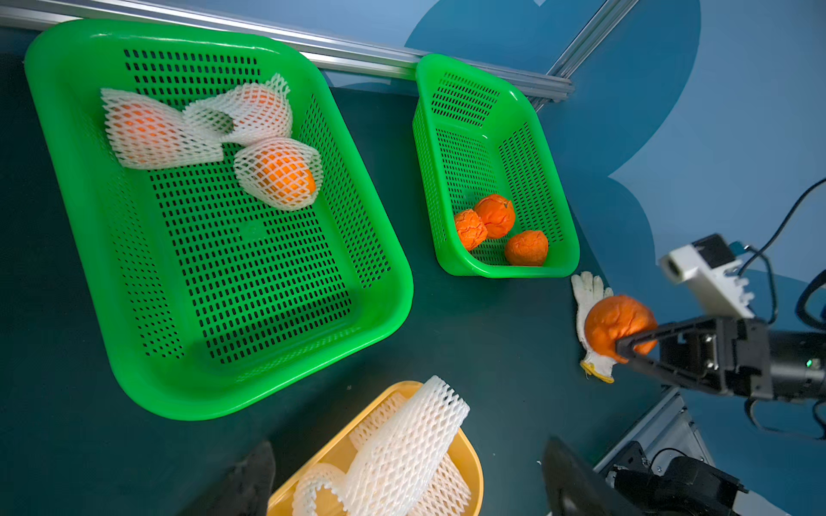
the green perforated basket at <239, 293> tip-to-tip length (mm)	361
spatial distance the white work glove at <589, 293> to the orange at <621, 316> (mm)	332
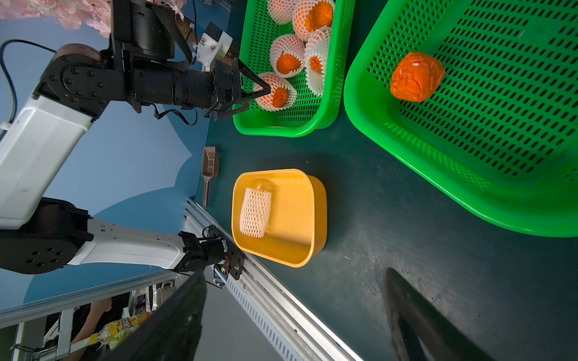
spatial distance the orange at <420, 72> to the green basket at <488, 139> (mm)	116
